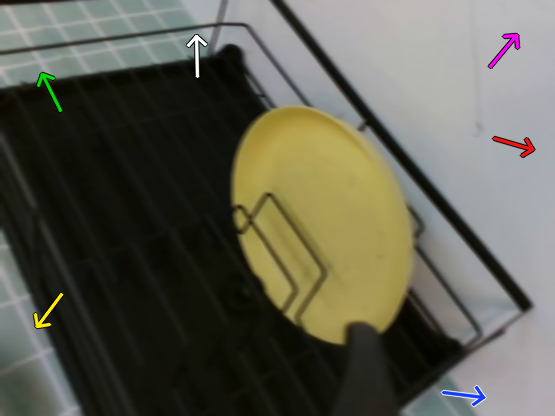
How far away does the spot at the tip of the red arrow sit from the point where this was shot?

420 millimeters

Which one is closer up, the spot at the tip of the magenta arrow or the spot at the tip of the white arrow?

the spot at the tip of the magenta arrow

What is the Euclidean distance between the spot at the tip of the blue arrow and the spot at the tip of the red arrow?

248 millimeters

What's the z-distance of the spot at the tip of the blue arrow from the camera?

514 millimeters

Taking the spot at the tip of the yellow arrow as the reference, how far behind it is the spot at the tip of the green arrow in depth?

147 millimeters

